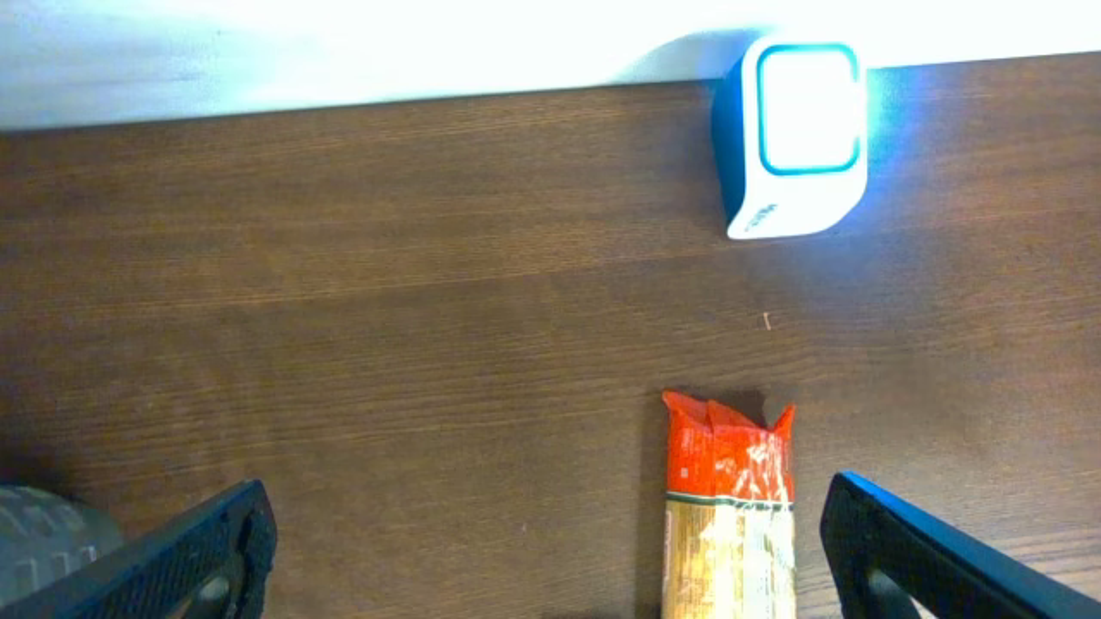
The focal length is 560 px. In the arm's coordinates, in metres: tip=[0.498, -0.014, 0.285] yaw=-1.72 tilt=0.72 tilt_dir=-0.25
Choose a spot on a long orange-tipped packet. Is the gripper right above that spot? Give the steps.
Long orange-tipped packet: at (728, 578)
Spot straight below the gripper: (513, 470)
Offset right in the image: about 0.135 m
Offset up in the image: about -0.064 m
Image right, in the arm's axes = (cos(yaw), sin(yaw)) = (cos(-1.72), sin(-1.72)) = (-0.149, -0.989)
Image up, in the arm's axes = (-sin(yaw), cos(yaw)) = (0.989, -0.149)
Move = offset right * image right + offset up * image up = 0.135 * (-0.149, -0.989) + (-0.064) * (0.989, -0.149) = (-0.083, -0.124) m
Goal = tip + move = (0.498, -0.014) + (-0.083, -0.124) = (0.415, -0.138) m
Length of the move = sqrt((-0.083)^2 + (-0.124)^2) = 0.149 m
Lined up (within 0.02 m)? 0.149 >= 0.02, so no
